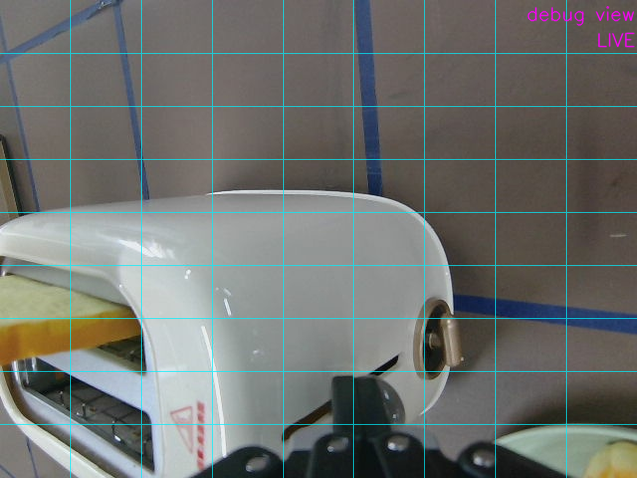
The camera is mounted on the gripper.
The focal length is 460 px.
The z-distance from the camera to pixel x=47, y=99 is 50.3 centimetres.
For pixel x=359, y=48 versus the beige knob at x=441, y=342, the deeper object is pixel x=359, y=48.
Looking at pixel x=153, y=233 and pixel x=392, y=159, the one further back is pixel x=392, y=159.
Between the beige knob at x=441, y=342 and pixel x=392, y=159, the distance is 10.9 centimetres.
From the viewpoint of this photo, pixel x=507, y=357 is 25.4 centimetres away.
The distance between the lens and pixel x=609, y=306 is 22.0 centimetres.
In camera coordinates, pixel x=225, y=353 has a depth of 14.0 centimetres.
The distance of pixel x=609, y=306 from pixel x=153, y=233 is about 20.7 centimetres.
